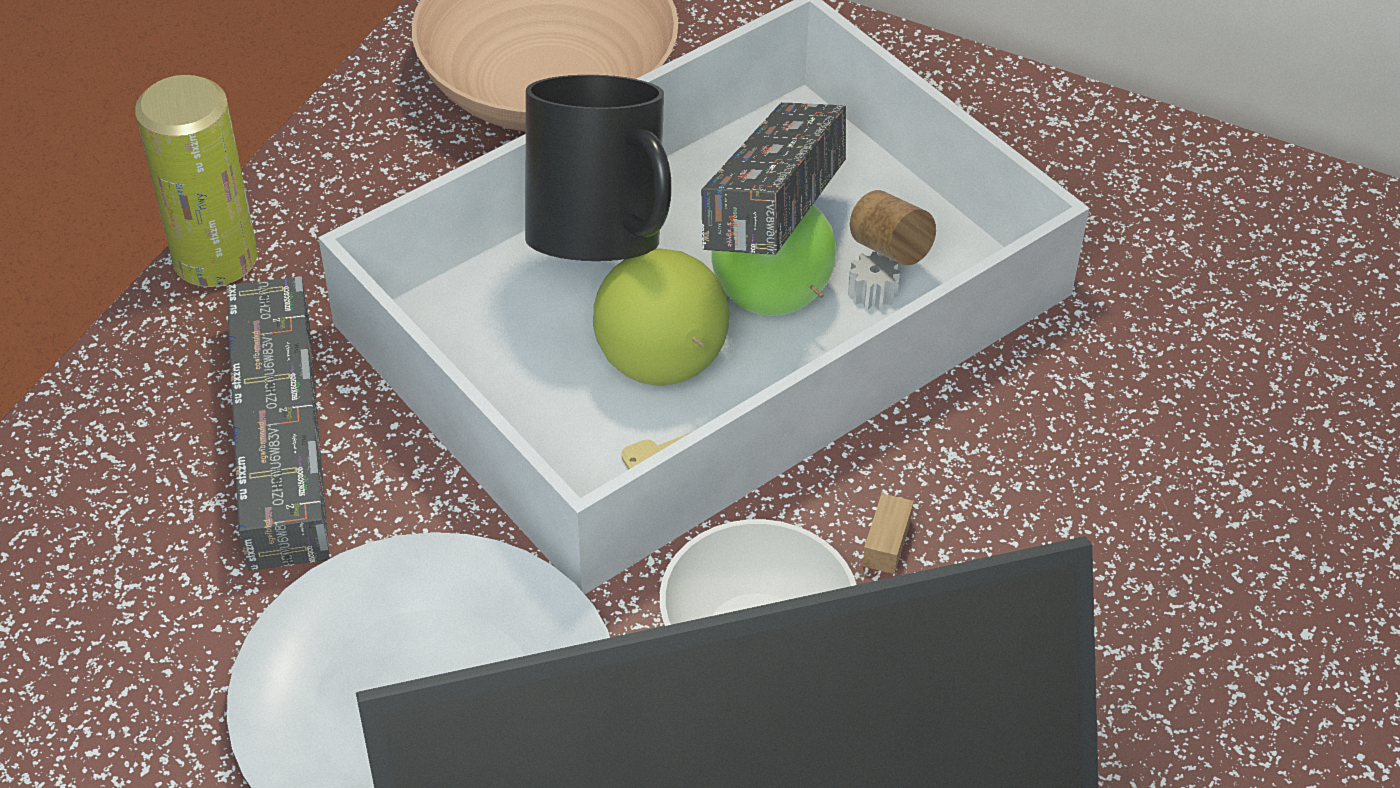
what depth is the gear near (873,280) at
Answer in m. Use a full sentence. Relative to the camera, the gear near (873,280) sits at a depth of 1.3m.
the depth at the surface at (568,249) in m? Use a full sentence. From the viewpoint of this photo, the surface at (568,249) is 1.2m away.
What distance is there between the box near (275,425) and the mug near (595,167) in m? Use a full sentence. Measured in 3D, the distance from the box near (275,425) to the mug near (595,167) is 0.2m.
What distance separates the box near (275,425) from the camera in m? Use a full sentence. The box near (275,425) sits 1.2m from the camera.
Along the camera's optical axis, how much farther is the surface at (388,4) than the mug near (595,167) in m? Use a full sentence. From the camera, the surface at (388,4) is more distant than the mug near (595,167) by 1.6m.
